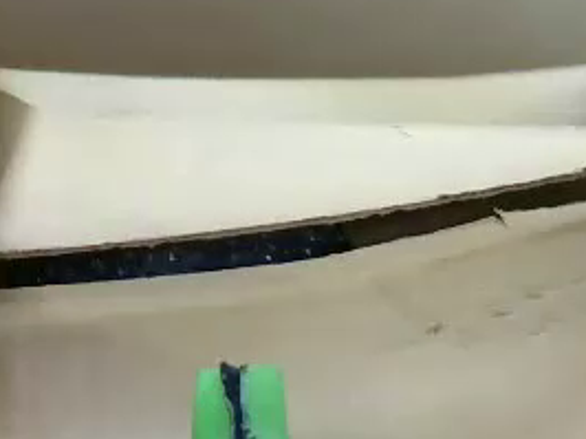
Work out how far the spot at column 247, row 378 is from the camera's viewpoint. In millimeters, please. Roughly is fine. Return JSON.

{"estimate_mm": 145}

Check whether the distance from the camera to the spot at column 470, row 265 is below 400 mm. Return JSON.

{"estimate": true}

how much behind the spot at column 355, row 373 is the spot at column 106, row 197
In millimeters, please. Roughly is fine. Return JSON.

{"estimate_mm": 58}

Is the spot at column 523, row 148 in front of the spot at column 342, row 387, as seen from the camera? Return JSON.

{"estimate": false}

